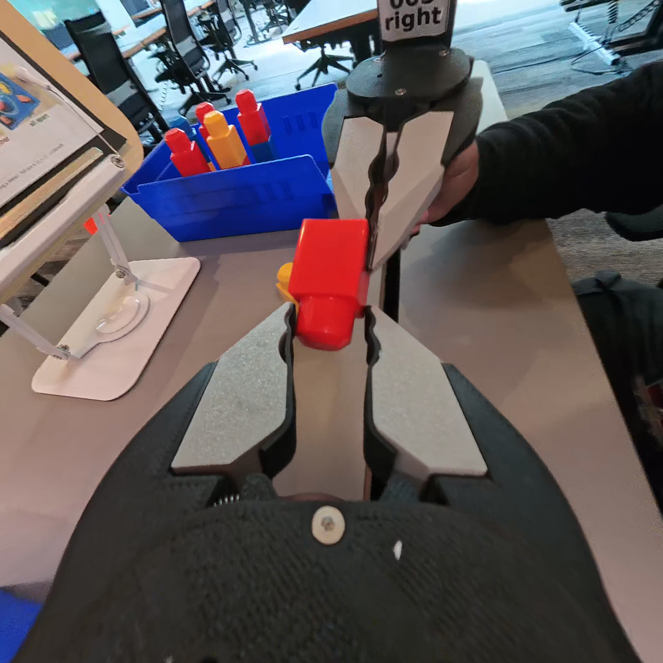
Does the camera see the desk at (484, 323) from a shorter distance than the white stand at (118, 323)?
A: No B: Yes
B
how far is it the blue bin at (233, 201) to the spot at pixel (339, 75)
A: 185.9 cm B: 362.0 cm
B
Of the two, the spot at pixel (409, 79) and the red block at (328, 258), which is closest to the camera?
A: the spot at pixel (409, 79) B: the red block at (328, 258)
B
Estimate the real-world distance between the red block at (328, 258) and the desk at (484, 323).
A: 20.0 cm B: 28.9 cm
A
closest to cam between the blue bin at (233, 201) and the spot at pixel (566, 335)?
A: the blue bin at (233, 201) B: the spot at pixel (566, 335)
B
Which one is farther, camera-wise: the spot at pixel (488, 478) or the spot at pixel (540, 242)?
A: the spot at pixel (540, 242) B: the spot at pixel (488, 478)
A
